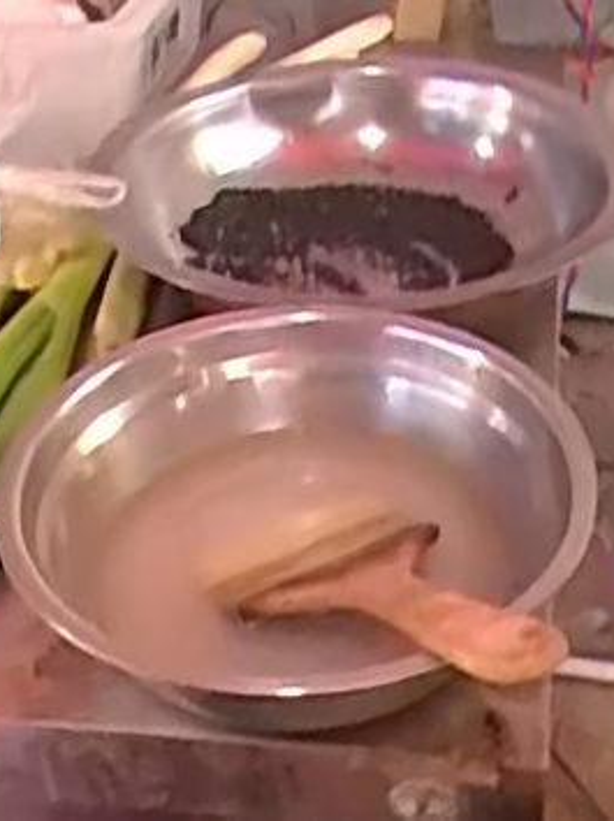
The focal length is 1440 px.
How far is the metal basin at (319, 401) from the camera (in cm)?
59.1
